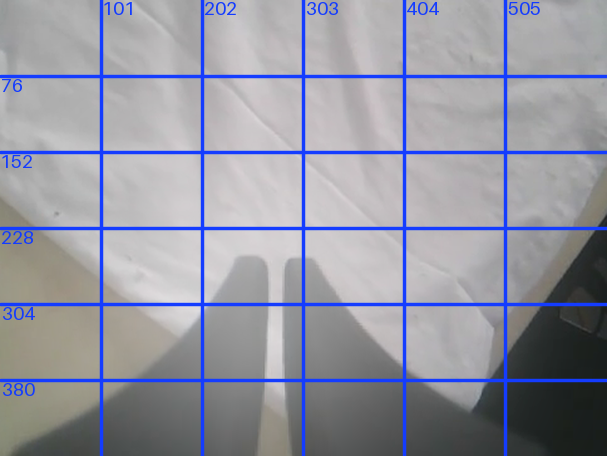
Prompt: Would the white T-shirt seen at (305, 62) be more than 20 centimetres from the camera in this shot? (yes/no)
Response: yes

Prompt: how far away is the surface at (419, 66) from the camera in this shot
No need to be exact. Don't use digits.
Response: thirty-five centimetres

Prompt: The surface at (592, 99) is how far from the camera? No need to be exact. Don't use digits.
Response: forty centimetres

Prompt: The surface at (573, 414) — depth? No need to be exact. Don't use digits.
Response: fifty centimetres

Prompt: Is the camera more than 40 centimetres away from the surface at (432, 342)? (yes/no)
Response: no

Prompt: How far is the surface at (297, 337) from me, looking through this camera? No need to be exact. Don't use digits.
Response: nine centimetres

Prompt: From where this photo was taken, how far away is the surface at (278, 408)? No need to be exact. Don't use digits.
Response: thirty-one centimetres

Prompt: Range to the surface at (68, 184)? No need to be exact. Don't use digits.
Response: twenty-eight centimetres

